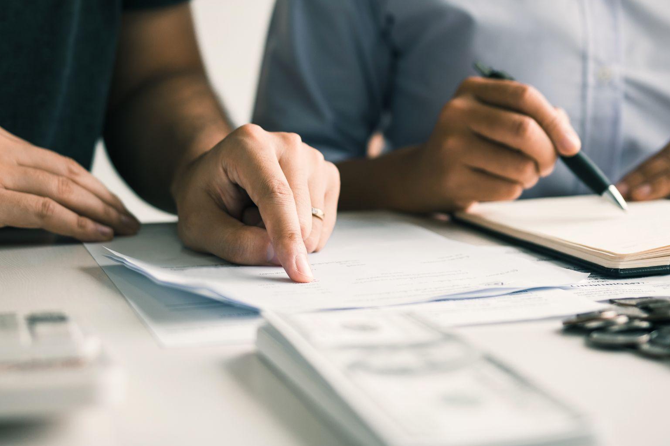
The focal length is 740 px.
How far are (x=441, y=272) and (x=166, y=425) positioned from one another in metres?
0.30

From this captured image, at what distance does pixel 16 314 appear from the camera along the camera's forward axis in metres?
0.39

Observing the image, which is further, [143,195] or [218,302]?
[143,195]

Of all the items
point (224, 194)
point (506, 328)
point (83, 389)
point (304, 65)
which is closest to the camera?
point (83, 389)

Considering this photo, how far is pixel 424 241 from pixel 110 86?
627mm

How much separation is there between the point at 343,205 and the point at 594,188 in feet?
1.12

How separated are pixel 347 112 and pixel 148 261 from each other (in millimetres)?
593

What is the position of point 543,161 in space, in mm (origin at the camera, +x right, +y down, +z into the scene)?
(223, -66, 786)

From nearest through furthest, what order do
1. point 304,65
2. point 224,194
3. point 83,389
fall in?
point 83,389 → point 224,194 → point 304,65

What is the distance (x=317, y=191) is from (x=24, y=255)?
0.27m

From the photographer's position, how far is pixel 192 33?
109 cm

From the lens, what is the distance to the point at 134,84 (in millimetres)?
1093

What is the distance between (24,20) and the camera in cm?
98

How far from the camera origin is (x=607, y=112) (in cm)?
109

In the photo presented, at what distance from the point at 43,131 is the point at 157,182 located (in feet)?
0.62

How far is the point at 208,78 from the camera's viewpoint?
106 cm

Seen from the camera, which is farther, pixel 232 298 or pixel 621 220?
pixel 621 220

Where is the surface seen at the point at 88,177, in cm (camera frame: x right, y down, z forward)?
(-24, -4, 73)

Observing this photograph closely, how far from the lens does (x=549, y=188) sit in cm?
111

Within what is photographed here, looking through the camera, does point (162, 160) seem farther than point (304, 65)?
No

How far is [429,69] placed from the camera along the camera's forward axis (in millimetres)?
1125

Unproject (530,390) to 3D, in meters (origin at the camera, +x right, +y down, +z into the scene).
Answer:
(0.08, 0.07, 0.32)

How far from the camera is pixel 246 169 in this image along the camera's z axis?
2.02 feet
